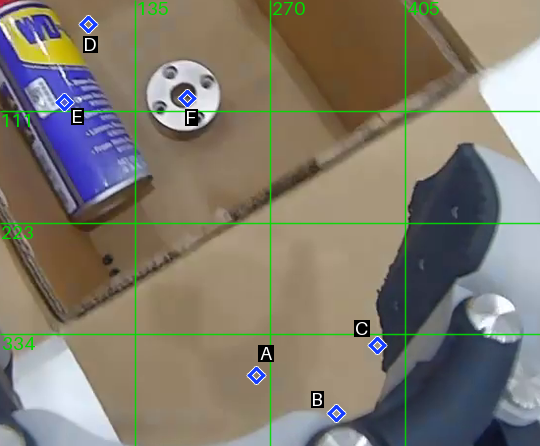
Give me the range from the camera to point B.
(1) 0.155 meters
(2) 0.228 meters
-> (2)
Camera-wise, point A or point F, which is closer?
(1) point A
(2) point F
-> (1)
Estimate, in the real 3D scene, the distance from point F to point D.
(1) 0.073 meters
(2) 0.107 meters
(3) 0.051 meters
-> (2)
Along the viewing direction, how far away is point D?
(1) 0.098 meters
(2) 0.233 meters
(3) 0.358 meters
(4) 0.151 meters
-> (3)
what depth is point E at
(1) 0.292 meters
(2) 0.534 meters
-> (1)
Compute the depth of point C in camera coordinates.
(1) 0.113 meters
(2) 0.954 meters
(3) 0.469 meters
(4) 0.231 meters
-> (4)
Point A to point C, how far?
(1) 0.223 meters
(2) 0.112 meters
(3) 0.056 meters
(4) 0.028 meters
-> (3)
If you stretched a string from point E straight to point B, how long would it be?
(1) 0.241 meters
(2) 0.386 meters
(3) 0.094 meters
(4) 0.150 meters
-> (1)
